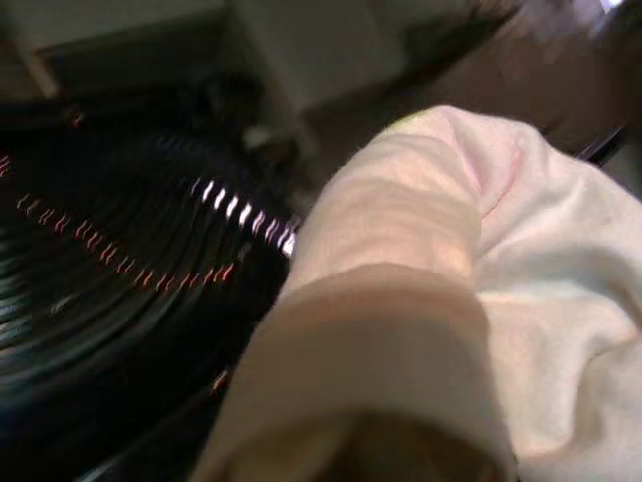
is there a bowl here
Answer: no
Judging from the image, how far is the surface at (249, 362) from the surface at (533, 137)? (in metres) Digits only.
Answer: 0.093
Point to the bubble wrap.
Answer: no bubble wrap in view
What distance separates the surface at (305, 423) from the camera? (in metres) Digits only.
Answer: 0.068
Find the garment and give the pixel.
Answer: (422, 302)
